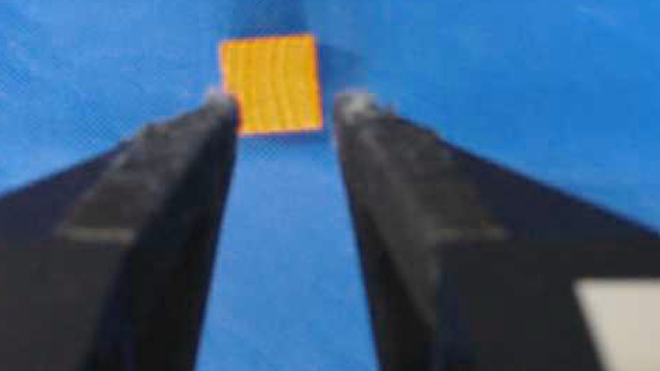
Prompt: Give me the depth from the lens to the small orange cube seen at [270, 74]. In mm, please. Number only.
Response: 238

